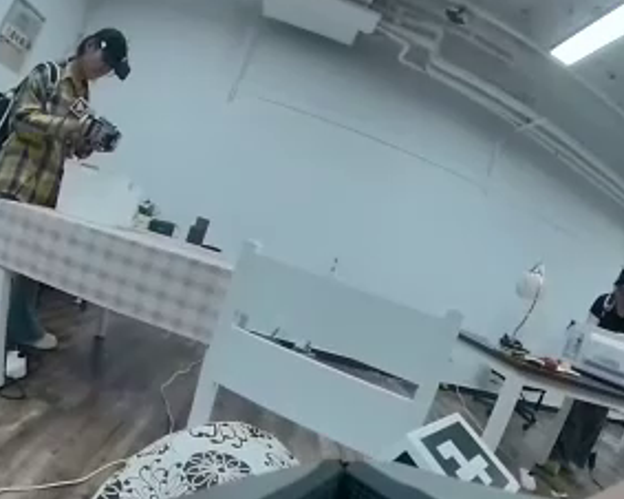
From where this photo was taken, how far away is the point at 73,413?
1) 1.12 meters
2) 0.77 meters
3) 1.62 meters
=> 1
Say how much deeper the point at 439,228 sits than the point at 157,420.
1) 3.14 meters
2) 1.83 meters
=> 2
What's the depth to the point at 340,193?
1) 1.55 meters
2) 3.06 meters
3) 0.78 meters
4) 0.39 meters
=> 2
Need the closer of the point at 67,215 and the point at 137,137 to the camera.
1) the point at 137,137
2) the point at 67,215
=> 2
